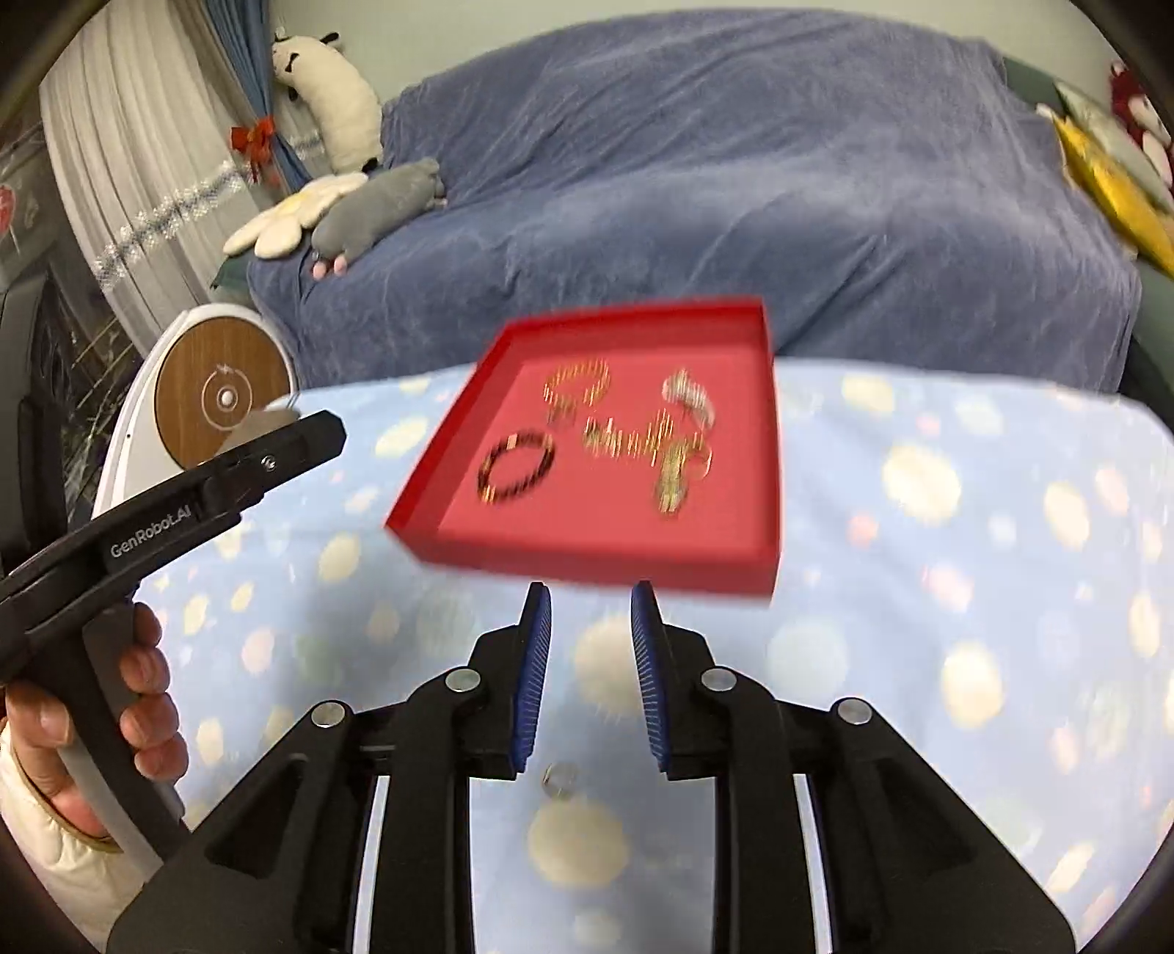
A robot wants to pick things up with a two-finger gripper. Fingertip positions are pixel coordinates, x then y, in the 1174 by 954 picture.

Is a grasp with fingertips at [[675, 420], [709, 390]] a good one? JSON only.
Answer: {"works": true}

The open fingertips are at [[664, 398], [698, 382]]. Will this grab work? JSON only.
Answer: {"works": true}

